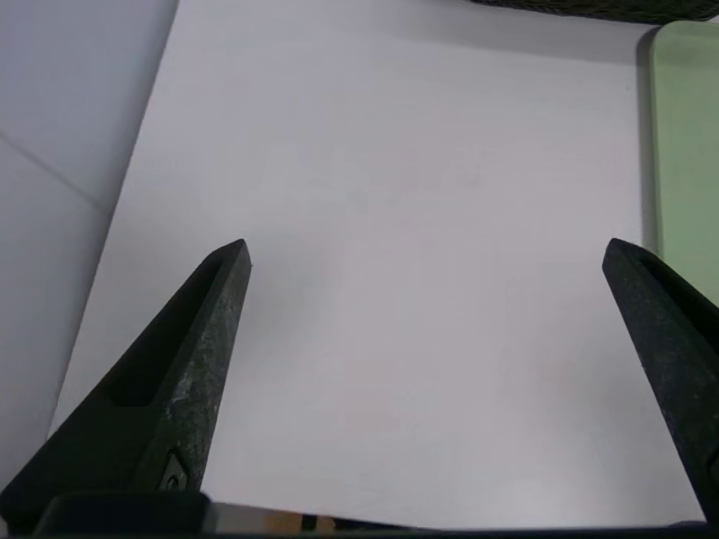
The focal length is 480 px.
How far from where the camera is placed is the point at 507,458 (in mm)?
327

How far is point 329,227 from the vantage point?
1.253 feet

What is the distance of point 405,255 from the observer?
37.1 centimetres

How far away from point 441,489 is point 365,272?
0.162 m

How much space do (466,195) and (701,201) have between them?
0.188 metres

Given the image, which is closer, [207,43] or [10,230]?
[10,230]

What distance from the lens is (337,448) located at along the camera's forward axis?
1.102 feet

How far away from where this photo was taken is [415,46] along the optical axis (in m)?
0.426

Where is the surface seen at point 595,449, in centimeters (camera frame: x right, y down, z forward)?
(16.4, 12.5, 32.5)

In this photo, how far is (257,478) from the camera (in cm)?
33.4

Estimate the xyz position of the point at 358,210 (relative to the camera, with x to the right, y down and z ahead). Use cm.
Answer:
(0.0, -4.7, 38.4)

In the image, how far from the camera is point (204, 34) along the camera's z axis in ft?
1.445

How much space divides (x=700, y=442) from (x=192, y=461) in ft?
0.289

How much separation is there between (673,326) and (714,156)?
38.5cm

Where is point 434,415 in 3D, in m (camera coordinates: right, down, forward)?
(0.054, 0.102, 0.338)

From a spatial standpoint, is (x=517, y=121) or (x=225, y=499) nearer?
(x=225, y=499)

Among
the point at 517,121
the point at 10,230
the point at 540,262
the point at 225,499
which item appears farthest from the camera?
the point at 517,121

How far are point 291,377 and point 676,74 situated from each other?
411 mm

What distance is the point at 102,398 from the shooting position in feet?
0.252

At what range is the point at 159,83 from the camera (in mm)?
427

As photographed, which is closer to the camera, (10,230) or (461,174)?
(10,230)

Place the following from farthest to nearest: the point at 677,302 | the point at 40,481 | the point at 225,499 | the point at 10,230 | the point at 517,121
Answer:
the point at 517,121, the point at 225,499, the point at 10,230, the point at 677,302, the point at 40,481

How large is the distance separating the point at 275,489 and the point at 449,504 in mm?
118
